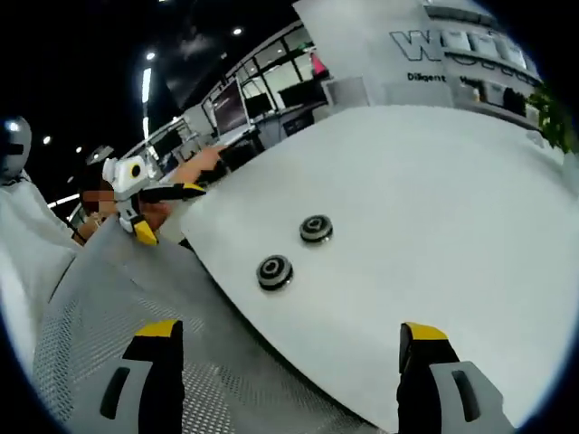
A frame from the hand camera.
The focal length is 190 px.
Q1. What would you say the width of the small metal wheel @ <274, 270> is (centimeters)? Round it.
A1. 4

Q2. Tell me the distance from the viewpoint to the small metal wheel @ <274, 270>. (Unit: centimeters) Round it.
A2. 22

